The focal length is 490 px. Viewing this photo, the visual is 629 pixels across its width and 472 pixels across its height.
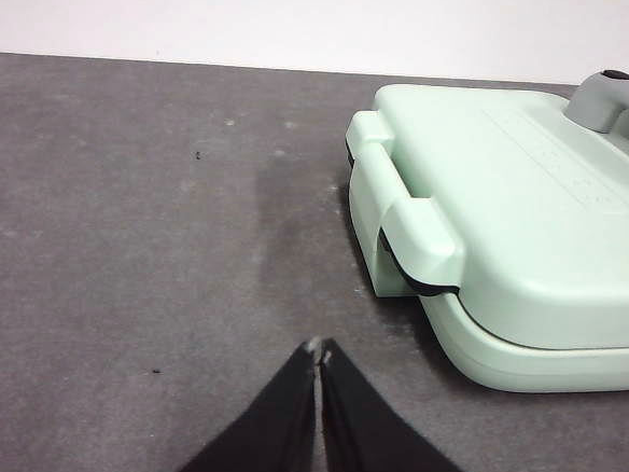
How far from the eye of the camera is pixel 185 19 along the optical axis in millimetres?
633

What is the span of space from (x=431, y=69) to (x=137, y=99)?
412 millimetres

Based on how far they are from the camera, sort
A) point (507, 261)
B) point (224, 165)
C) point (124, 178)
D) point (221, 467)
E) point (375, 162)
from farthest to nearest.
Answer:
point (224, 165) > point (124, 178) > point (375, 162) > point (507, 261) > point (221, 467)

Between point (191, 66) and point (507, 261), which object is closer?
point (507, 261)

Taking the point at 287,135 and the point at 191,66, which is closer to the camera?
the point at 287,135

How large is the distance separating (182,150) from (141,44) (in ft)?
0.910

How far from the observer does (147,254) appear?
12.78 inches

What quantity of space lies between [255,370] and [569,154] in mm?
224

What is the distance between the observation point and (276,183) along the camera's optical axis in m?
0.417

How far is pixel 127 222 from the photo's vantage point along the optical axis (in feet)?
1.151

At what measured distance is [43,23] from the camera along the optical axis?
2.013 feet

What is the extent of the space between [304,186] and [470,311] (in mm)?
226

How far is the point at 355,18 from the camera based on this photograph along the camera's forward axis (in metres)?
0.657

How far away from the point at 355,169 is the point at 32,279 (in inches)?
8.33

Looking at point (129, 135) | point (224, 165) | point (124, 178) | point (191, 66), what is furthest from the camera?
point (191, 66)

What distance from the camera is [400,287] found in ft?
0.965

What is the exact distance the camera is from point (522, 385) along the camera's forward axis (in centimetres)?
22.7

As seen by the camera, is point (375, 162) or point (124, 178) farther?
point (124, 178)

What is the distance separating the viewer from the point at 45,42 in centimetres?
62.7

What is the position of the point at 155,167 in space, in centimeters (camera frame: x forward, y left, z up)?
(41.9, 13.5, 5.8)

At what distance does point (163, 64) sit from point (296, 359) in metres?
0.629

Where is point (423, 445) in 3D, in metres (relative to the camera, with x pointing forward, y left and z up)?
(0.076, -0.017, -0.032)

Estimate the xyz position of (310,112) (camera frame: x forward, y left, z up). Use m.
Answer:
(0.557, 0.004, 0.140)
